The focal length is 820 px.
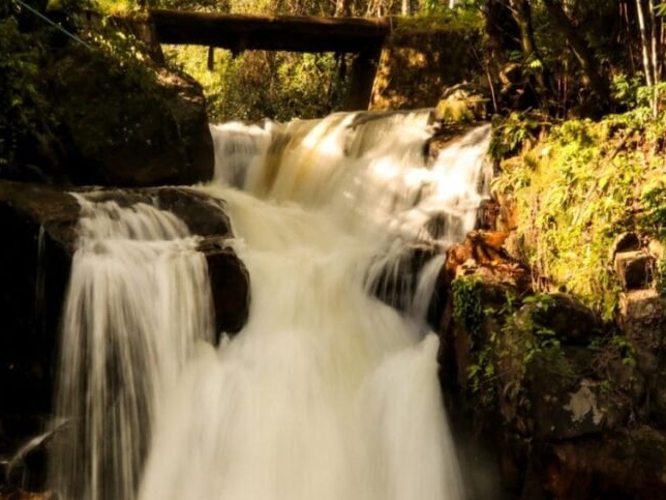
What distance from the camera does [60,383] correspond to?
761 cm

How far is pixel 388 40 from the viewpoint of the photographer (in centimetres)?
1575

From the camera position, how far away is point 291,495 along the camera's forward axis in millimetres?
7231

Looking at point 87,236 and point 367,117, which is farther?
point 367,117

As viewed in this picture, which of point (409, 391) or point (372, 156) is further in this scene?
point (372, 156)

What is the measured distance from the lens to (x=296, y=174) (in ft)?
39.9

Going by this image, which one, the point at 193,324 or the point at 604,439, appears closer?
the point at 604,439

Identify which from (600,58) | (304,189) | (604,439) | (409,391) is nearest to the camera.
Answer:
(604,439)

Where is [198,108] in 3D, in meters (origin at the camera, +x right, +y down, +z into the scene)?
(-1.81, -1.90, 11.09)

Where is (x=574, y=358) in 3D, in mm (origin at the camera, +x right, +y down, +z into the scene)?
(1998, 899, 6780)

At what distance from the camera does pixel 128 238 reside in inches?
326

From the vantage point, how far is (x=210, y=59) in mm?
20319

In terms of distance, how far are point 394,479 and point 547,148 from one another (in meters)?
3.78

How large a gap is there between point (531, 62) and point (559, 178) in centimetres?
294

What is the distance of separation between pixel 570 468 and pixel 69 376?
14.7ft

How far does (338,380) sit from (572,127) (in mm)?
3526

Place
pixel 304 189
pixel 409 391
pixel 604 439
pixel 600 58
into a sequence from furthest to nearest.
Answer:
pixel 304 189 → pixel 600 58 → pixel 409 391 → pixel 604 439

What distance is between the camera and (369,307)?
27.8 ft

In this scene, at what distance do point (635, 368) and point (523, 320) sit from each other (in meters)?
0.97

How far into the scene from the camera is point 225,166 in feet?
41.5

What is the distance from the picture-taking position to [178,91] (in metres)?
11.1

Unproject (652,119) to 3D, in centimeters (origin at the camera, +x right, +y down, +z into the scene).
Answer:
(308, -126, 794)

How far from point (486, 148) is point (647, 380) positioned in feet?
13.0
